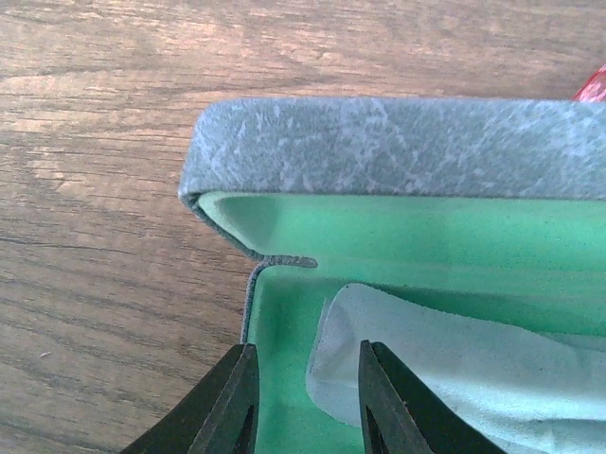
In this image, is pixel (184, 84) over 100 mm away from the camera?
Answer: yes
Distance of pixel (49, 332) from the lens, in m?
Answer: 0.133 m
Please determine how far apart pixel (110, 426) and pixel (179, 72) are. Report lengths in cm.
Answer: 14.6 cm
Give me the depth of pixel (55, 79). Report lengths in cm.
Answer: 17.2 cm
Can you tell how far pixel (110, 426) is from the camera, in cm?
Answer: 12.2 cm
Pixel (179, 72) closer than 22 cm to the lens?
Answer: yes
